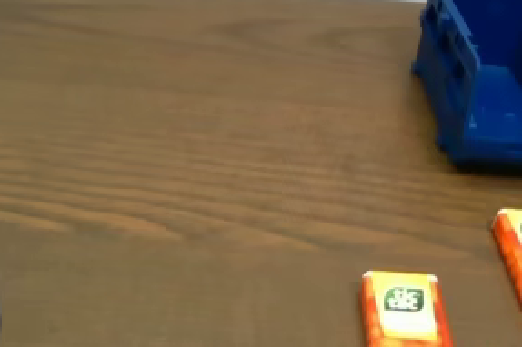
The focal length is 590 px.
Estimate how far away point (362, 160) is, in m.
0.395
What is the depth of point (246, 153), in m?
0.393
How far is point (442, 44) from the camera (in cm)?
41.7
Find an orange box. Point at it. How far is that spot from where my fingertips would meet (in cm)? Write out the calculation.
Where the fingertips would meet: at (270, 305), depth ≈ 9.6 cm
Orange box: at (404, 320), depth ≈ 27.3 cm
Ahead = object depth − fingertip depth = 27.3 − 9.6 = 17.7 cm
Right of the fingertips ≈ 6.3 cm
Down from the fingertips ≈ 7.3 cm
Straight-line distance = √(ahead² + right² + down²) = √(17.7² + 6.3² + 7.3²) = 20.2 cm
